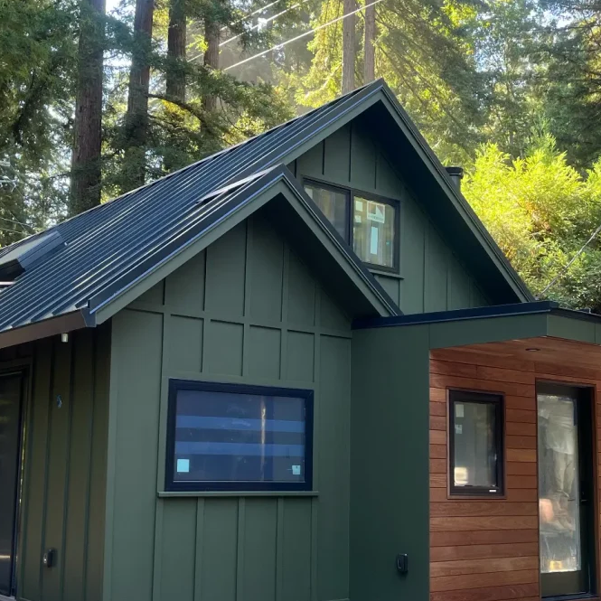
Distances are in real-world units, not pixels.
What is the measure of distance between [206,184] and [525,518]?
4152 millimetres

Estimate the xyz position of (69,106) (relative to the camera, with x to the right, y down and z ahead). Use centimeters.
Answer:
(-520, -436, 1968)

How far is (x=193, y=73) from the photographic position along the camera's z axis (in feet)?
53.0

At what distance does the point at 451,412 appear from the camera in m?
6.78

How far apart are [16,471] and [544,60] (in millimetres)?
17173

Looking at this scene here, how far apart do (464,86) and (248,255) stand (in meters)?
14.1

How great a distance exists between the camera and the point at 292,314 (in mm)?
7117

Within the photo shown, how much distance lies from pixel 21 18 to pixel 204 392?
7321mm

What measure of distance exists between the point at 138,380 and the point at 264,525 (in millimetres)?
1556

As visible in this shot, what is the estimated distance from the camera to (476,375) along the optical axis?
274 inches

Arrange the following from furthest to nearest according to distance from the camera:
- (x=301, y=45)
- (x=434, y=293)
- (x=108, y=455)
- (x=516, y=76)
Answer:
(x=301, y=45)
(x=516, y=76)
(x=434, y=293)
(x=108, y=455)

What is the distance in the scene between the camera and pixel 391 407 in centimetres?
699

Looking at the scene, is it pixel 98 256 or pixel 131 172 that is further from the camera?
pixel 131 172

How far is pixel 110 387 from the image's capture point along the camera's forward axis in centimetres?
595

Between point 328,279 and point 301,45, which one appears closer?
point 328,279

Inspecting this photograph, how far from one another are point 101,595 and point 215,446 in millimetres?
1330

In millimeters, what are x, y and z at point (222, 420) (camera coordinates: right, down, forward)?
(-585, 905, 6538)

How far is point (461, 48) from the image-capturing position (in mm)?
20175

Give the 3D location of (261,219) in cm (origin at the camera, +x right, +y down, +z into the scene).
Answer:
(-31, -65, 702)

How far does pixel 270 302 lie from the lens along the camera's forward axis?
6989 millimetres

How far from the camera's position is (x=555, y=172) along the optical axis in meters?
15.5

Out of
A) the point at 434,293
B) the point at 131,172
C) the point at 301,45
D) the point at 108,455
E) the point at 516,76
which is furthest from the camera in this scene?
the point at 301,45

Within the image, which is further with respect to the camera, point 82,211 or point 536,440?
point 82,211
